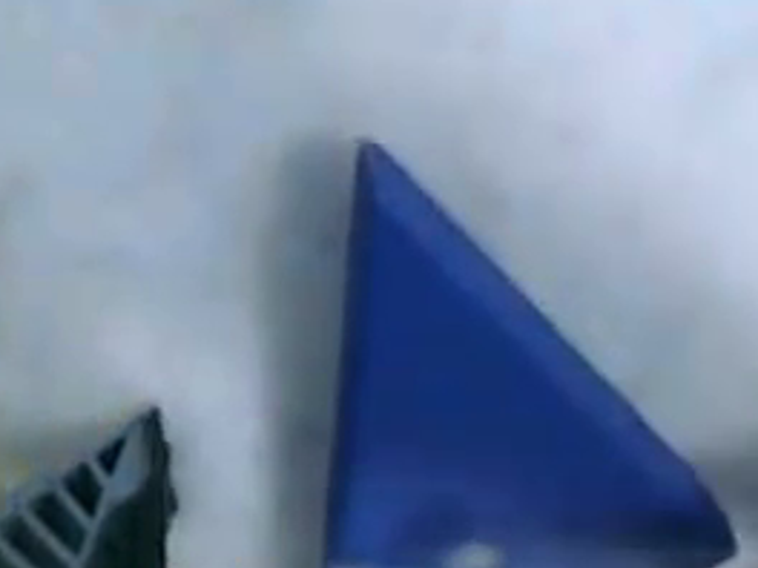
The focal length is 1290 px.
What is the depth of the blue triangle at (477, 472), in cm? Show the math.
Actual span ≈ 2.9 cm
Edge pixels: (334, 462), (703, 490)
Apparent span = sqrt((703 - 334)^2 + (490 - 462)^2) = 370 px
Distance = focal length * actual span / apparent span = 1290 * 2.9 / 370 = 10.1 cm
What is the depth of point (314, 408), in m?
0.110
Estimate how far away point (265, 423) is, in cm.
11.1
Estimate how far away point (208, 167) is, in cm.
9.9
